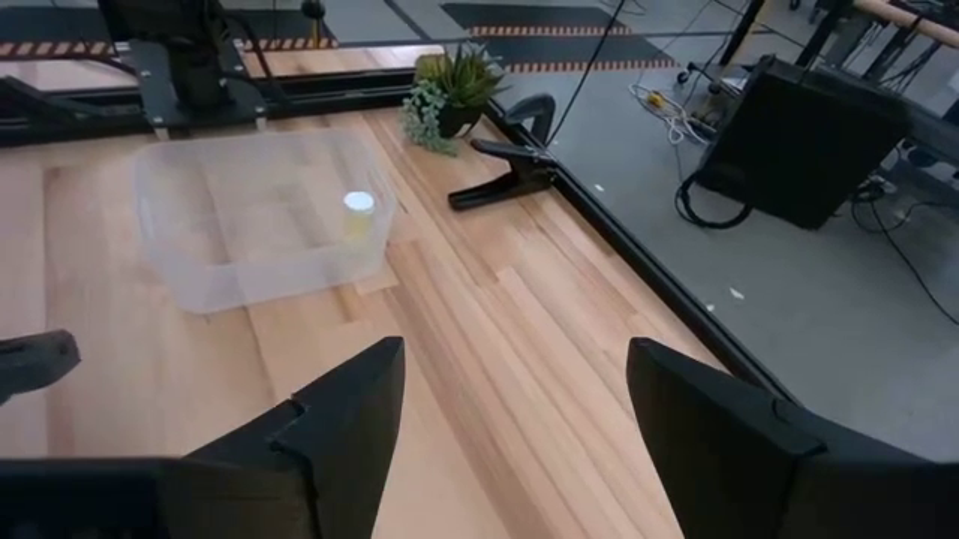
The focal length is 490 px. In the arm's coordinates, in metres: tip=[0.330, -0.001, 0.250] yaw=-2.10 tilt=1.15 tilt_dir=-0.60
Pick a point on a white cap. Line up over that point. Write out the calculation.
White cap: at (357, 199)
Spot straight below the gripper: below the picture
Offset right in the picture ≈ -0.093 m
Offset up in the picture ≈ 0.296 m
Picture right, in the arm's axes = (cos(yaw), sin(yaw)) = (cos(-2.10), sin(-2.10)) = (-0.505, -0.863)
Picture up, in the arm's axes = (-sin(yaw), cos(yaw)) = (0.863, -0.505)
Move = offset right · picture right + offset up · picture up = -0.093 · (-0.505, -0.863) + 0.296 · (0.863, -0.505) = (0.302, -0.069) m
Target = tip + move = (0.330, -0.001) + (0.302, -0.069) = (0.632, -0.070) m
Length of the move = √(0.302² + (-0.069)²) = 0.310 m
Lined up already (within 0.02 m)? 0.310 ≥ 0.02, so no
